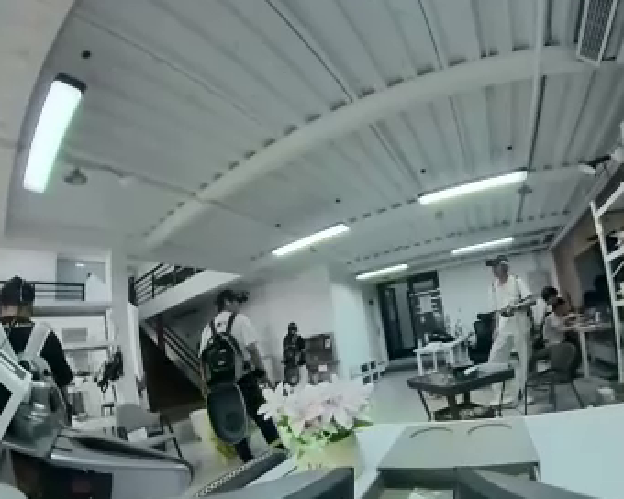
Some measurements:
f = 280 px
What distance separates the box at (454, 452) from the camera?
The box at (454, 452) appears at a camera distance of 30.2 centimetres.
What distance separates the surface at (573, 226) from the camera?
The surface at (573, 226) appears at a camera distance of 355.3 centimetres.
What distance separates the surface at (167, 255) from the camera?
The surface at (167, 255) appears at a camera distance of 467.6 centimetres.
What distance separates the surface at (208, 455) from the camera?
The surface at (208, 455) appears at a camera distance of 293.5 centimetres.
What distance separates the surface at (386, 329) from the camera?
The surface at (386, 329) appears at a camera distance of 499.3 centimetres.
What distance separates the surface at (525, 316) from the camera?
The surface at (525, 316) appears at a camera distance of 224.7 centimetres.
